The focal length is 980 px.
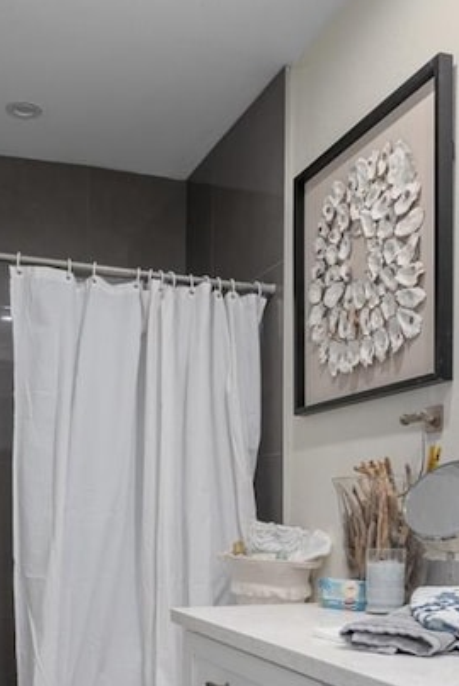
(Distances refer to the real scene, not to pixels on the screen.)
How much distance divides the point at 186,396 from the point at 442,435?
1.03m

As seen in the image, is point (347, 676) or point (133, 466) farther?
point (133, 466)

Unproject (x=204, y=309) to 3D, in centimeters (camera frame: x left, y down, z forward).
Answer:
(7, -9, 300)

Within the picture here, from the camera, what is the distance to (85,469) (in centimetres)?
283

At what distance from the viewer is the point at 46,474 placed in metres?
2.78

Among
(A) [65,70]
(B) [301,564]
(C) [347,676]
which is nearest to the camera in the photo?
(C) [347,676]

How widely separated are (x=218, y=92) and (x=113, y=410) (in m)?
1.12

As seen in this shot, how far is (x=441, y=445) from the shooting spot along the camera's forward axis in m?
2.12

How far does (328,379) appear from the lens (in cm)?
261

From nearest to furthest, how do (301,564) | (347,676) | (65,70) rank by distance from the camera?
1. (347,676)
2. (301,564)
3. (65,70)

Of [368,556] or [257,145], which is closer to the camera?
[368,556]

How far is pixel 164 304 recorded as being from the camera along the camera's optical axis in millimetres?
2976

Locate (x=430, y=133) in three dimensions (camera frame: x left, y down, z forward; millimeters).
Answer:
(-445, -456, 2215)

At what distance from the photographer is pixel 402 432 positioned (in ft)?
7.52

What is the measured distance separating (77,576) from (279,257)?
113 cm

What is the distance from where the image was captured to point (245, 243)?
3.35 m

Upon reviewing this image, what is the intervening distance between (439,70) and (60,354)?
4.29 ft

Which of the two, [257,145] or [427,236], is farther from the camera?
[257,145]

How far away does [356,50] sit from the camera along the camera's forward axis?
2.64 m

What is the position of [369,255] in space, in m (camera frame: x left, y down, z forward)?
(-0.34, -0.21, 2.43)

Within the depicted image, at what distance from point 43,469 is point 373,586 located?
44.9 inches

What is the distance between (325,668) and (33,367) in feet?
5.50

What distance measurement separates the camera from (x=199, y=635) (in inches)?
77.9
